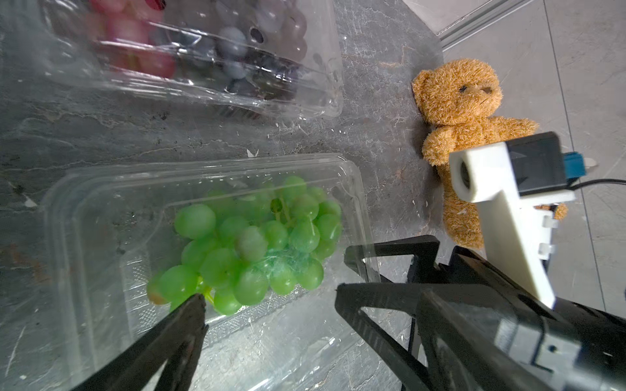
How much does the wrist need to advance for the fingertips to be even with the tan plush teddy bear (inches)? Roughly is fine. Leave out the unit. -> 13
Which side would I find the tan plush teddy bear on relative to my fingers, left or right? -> right
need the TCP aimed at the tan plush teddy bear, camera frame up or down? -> up
